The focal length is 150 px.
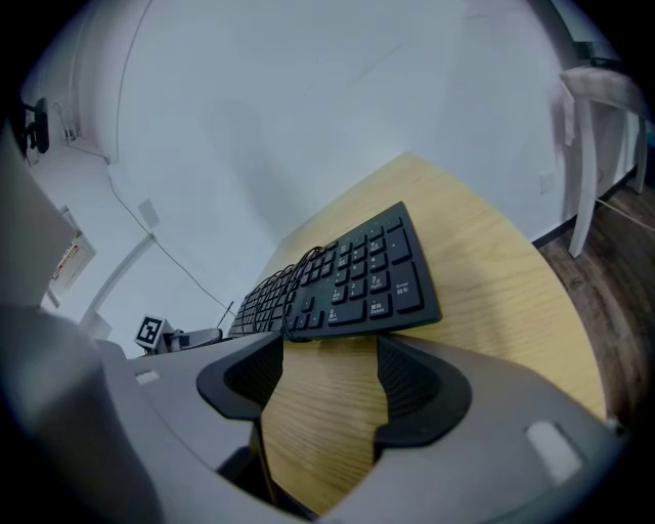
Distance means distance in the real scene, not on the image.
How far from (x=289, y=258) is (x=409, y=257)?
1.197 ft

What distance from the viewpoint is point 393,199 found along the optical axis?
0.804ft

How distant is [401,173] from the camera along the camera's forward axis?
287mm

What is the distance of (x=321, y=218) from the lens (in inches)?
17.74

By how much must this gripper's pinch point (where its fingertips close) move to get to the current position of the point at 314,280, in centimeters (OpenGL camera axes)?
(-0.5, 3.5, -2.7)

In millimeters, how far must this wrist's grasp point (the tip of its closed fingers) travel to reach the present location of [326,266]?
54

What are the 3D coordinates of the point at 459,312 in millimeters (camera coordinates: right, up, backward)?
(89, -35, -84)

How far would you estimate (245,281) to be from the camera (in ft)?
2.900

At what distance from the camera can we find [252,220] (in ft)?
1.925

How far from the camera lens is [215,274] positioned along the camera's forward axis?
845 millimetres

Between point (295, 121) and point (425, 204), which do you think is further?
point (295, 121)

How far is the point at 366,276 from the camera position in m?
0.103

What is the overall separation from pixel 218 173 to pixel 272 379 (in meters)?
0.663

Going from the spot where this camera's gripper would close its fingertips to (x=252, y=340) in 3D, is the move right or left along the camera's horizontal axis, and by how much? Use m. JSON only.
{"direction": "left", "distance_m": 0.033}

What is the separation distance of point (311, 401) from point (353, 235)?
15.8cm

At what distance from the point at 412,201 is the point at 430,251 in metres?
0.108

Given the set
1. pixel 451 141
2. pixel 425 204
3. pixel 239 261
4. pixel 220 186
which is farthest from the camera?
pixel 239 261

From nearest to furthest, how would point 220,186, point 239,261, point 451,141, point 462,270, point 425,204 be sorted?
point 462,270 < point 425,204 < point 451,141 < point 220,186 < point 239,261

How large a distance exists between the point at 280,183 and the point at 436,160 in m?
0.490

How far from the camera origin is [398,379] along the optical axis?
6.3 centimetres

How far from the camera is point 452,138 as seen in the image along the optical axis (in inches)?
11.52

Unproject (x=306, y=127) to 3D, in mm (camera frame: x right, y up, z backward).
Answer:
(-61, 369, -346)

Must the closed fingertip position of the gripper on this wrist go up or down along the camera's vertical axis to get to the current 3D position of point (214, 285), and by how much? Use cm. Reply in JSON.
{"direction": "down", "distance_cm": 10.3}

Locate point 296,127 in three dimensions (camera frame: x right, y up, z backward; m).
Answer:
(-0.090, 0.373, -0.348)

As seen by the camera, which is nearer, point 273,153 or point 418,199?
point 418,199

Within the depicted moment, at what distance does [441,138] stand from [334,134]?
0.302m

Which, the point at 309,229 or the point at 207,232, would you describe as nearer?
the point at 309,229
